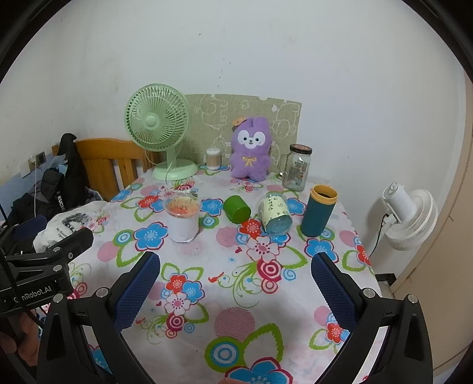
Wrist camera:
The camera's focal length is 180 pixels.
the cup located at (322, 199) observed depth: 326 mm
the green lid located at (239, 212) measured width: 49 mm
